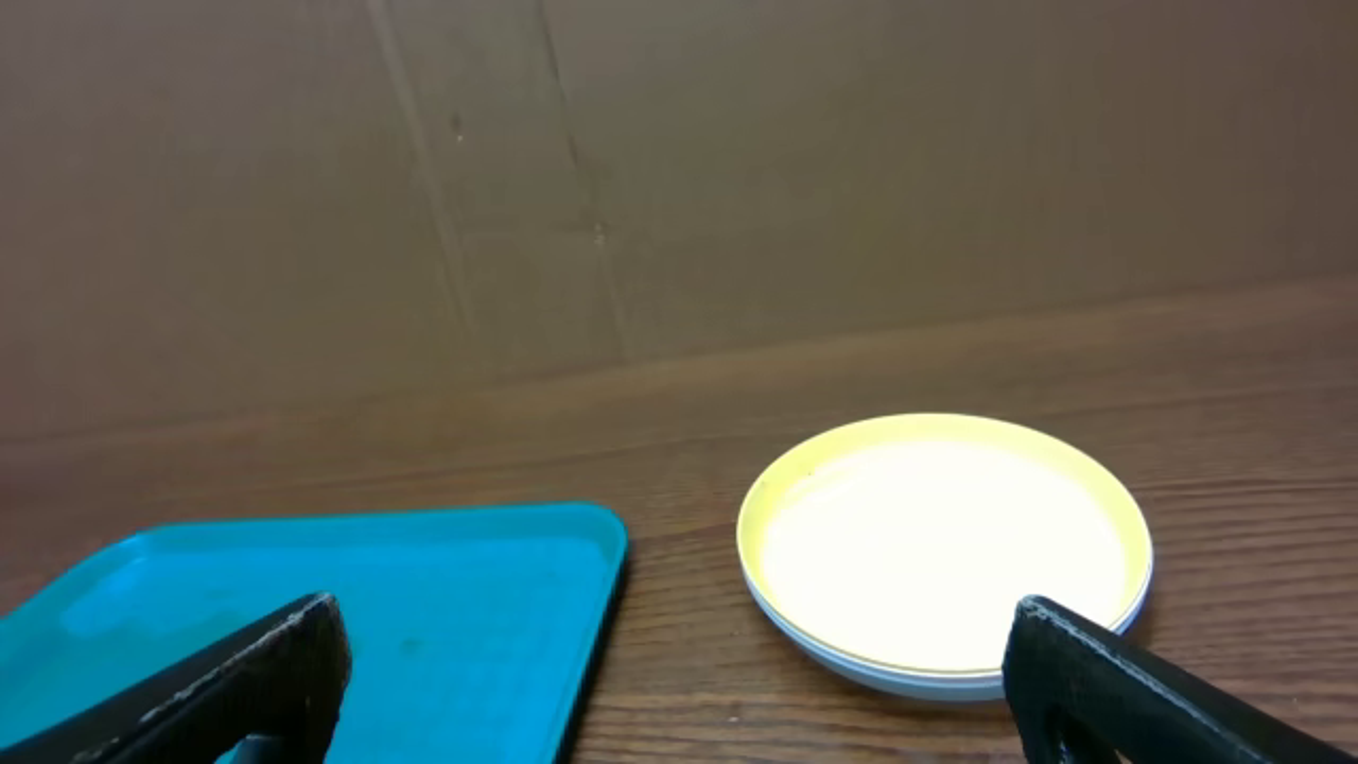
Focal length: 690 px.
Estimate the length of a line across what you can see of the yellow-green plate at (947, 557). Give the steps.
Real size ≈ 17.9 cm
Edges: (739, 558), (1153, 558)
Size in the image = 1153 - 739 = 414 px
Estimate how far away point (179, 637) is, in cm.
40.9
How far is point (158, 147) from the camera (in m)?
0.629
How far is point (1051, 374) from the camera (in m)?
0.477
